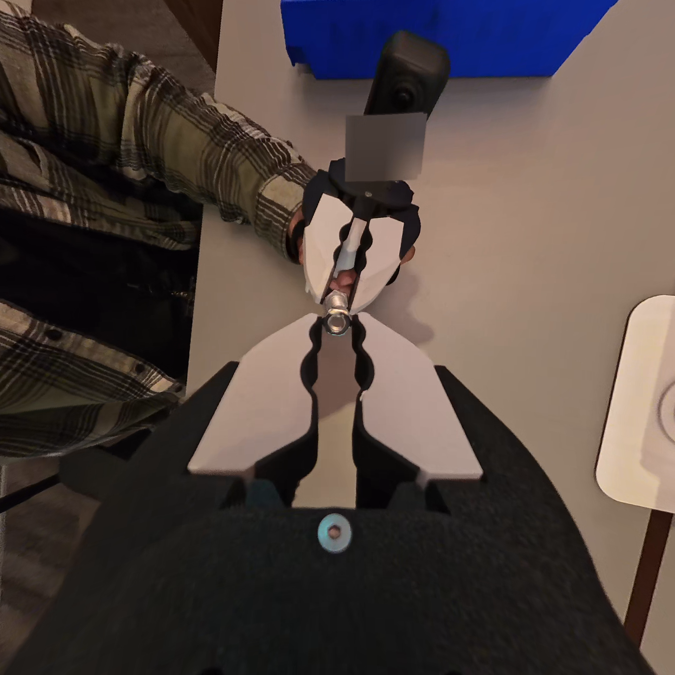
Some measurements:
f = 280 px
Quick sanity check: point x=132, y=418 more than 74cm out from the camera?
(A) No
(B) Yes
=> A
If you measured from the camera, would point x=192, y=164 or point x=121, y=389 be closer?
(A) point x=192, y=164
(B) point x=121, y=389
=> A
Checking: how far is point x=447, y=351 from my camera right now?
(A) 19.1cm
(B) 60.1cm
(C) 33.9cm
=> C
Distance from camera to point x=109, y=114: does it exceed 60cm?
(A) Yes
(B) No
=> B
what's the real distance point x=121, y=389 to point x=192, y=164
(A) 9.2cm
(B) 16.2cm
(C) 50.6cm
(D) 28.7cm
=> D
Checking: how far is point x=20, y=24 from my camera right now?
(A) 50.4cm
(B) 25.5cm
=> B
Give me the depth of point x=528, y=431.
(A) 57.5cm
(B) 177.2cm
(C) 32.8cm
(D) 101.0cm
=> C
